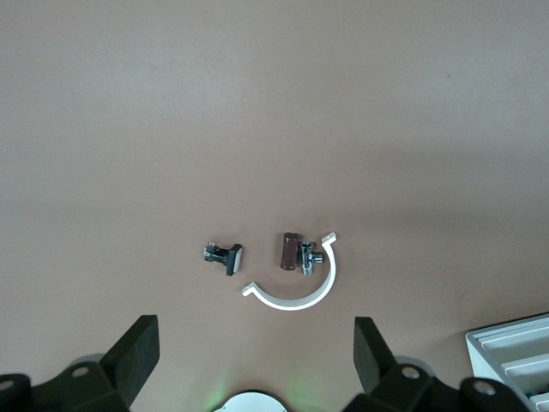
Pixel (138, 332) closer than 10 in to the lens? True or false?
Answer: true
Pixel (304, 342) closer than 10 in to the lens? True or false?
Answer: false
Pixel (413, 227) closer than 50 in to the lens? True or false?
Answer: true
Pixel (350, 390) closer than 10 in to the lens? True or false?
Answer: false
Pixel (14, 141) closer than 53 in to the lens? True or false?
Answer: true
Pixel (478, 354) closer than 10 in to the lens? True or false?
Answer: false
